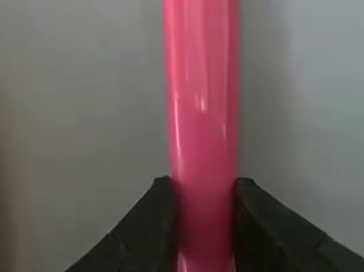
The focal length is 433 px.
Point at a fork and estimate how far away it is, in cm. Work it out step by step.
Position in the image: (200, 119)
Endpoints: (169, 149), (236, 149)
Size in the image = 236 - 169 = 67 px
Actual size ~ 1.6 cm
Distance = focal length * actual size / size in the image = 433 * 1.6 / 67 = 10.3 cm
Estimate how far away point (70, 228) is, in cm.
13.5
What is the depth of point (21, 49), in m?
0.143
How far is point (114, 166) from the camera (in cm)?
13.3
